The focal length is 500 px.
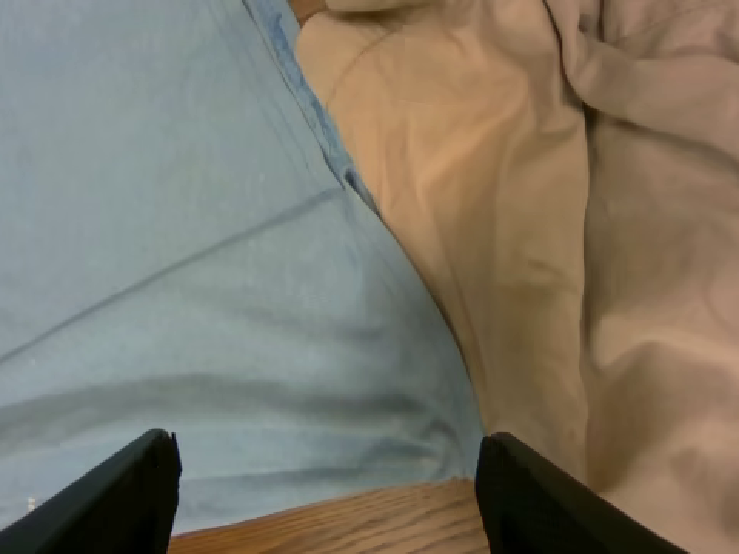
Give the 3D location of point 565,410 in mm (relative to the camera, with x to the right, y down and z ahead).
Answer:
(67, 46, 177)

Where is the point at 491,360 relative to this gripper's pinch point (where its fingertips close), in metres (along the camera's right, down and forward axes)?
(0.055, -0.002, 0.104)

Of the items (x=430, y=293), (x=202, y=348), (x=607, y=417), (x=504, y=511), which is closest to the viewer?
(x=504, y=511)

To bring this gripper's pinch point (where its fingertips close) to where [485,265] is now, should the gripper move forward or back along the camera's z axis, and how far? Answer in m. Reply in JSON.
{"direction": "forward", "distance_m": 0.100}

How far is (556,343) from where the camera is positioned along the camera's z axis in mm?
181

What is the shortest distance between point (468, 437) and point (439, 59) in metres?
0.172

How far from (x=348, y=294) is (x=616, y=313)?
0.371ft

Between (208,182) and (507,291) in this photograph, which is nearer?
(507,291)

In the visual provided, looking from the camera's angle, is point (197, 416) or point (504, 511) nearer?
point (504, 511)

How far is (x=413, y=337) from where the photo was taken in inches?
9.53

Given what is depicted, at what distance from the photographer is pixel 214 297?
0.248 metres

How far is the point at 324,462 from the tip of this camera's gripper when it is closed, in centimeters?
17.2

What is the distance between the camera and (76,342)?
258mm

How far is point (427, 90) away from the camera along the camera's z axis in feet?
0.679

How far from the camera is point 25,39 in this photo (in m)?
0.237

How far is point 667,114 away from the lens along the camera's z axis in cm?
15.7

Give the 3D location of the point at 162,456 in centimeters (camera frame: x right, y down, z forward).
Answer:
(-3.6, 3.2, 8.5)

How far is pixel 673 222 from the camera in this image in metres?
0.170

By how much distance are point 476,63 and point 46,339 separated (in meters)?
0.256

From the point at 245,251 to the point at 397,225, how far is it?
77 mm

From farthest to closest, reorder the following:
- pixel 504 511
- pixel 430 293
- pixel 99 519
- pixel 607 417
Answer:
pixel 430 293, pixel 607 417, pixel 504 511, pixel 99 519

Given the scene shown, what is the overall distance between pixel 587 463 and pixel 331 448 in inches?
4.86

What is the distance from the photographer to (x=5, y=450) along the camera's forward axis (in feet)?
0.892

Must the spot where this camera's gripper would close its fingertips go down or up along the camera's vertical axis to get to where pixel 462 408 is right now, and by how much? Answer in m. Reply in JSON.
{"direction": "down", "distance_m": 0.029}

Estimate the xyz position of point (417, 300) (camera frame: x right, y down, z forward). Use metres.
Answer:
(0.022, 0.011, 0.232)

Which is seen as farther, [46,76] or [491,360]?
[46,76]

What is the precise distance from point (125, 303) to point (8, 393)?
0.094m
